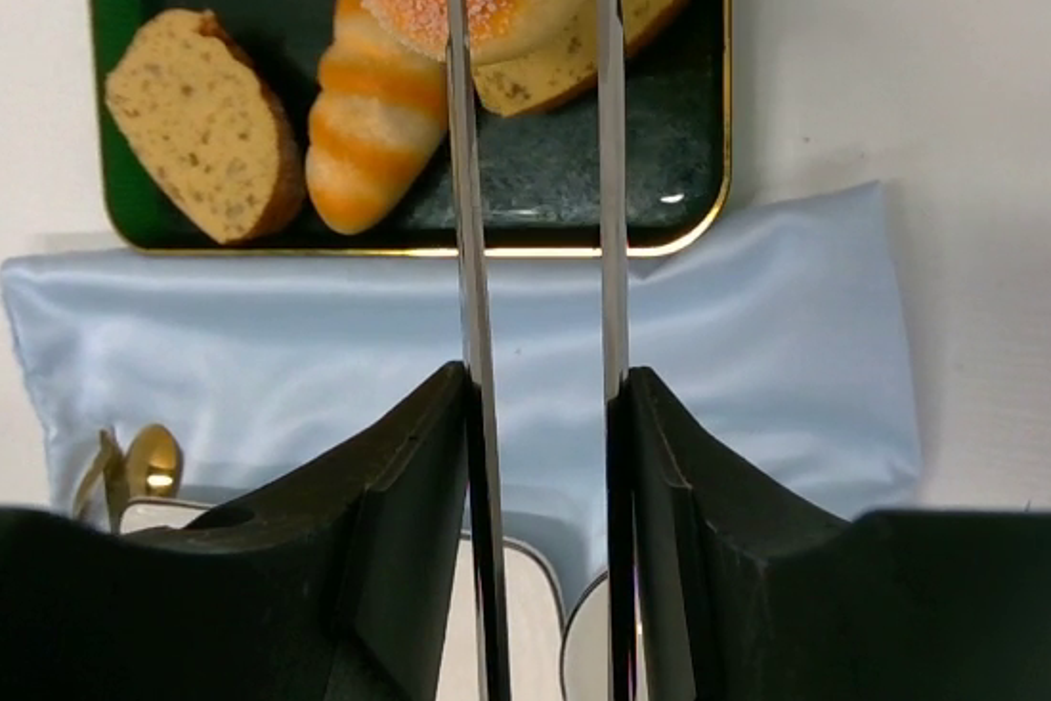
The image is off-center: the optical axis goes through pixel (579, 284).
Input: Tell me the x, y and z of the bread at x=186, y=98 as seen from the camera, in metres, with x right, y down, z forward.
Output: (-0.180, -0.085, 0.340)
